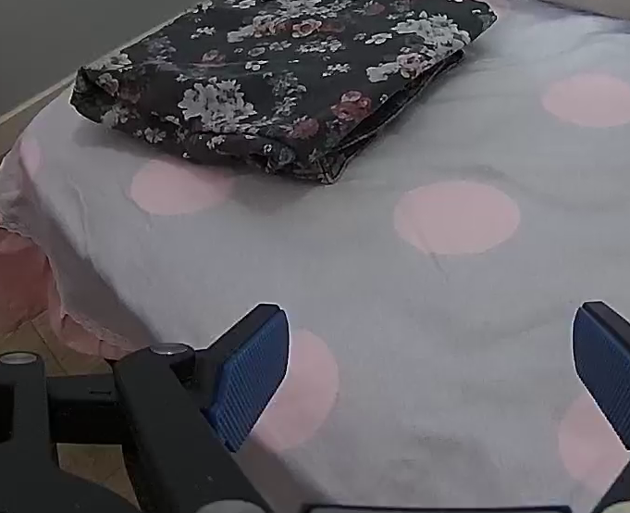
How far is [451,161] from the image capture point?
0.440 meters

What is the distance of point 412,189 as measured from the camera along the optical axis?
16.87 inches

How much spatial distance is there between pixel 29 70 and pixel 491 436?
1361 mm

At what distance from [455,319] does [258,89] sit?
0.214 metres

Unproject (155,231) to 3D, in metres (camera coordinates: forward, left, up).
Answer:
(0.451, 0.107, 0.015)

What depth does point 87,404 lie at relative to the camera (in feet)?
0.315

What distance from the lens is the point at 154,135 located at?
1.594 ft

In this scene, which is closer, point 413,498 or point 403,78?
point 413,498

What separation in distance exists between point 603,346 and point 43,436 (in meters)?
0.099

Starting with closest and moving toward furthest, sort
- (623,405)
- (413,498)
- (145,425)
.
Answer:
(145,425)
(623,405)
(413,498)

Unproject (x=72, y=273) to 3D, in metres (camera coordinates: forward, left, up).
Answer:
(0.520, 0.192, -0.018)

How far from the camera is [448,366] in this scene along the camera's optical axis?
1.125ft

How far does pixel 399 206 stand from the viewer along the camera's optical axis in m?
0.421

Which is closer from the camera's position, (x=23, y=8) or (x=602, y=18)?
(x=602, y=18)

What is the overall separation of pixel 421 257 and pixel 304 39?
0.213 m

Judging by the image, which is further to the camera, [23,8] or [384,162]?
[23,8]

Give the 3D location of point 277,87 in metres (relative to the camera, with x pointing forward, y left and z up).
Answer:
(0.462, 0.027, 0.115)

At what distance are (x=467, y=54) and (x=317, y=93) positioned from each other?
0.148 m

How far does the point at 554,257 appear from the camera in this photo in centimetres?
37.2

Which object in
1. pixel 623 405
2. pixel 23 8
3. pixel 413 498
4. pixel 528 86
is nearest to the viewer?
pixel 623 405

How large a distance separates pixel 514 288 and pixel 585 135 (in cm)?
14.0

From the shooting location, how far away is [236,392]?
0.379 feet

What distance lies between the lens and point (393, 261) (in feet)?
1.292
